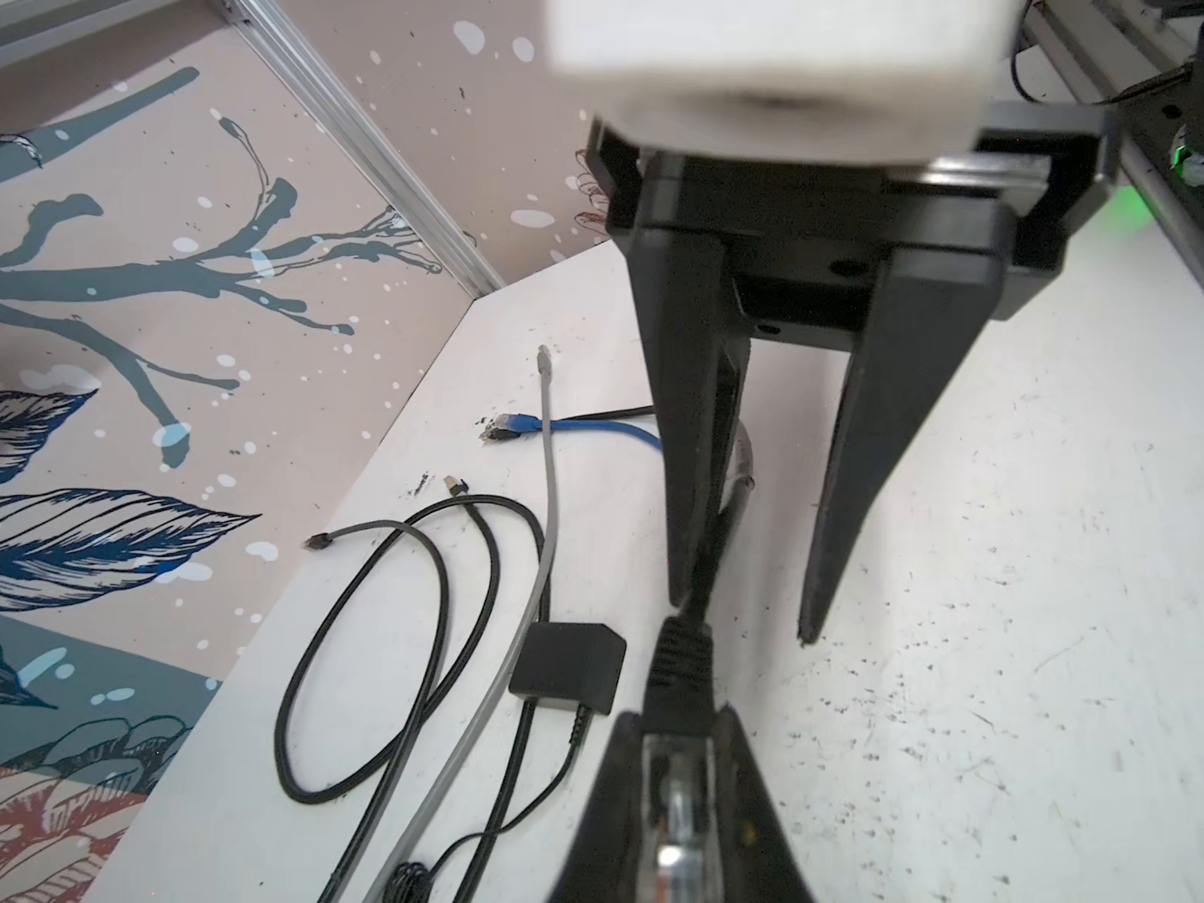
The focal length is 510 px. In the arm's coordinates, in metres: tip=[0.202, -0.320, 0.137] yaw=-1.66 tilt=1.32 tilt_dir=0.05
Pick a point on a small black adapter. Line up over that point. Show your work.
Small black adapter: at (567, 666)
Spot straight below the gripper: (856, 858)
Gap right in the image ≈ -0.113 m
Gap up in the image ≈ 0.078 m
Image right, in the arm's axes = (cos(yaw), sin(yaw)) = (cos(-1.66), sin(-1.66)) = (-0.089, -0.996)
Image up, in the arm's axes = (-sin(yaw), cos(yaw)) = (0.996, -0.089)
Move = gap right · image right + gap up · image up = -0.113 · (-0.089, -0.996) + 0.078 · (0.996, -0.089) = (0.088, 0.106) m
New position = tip + move = (0.202, -0.320) + (0.088, 0.106) = (0.290, -0.214) m
Distance to move = √(0.088² + 0.106²) = 0.138 m
Lined up before moving (within 0.02 m)? 0.138 ≥ 0.02, so no
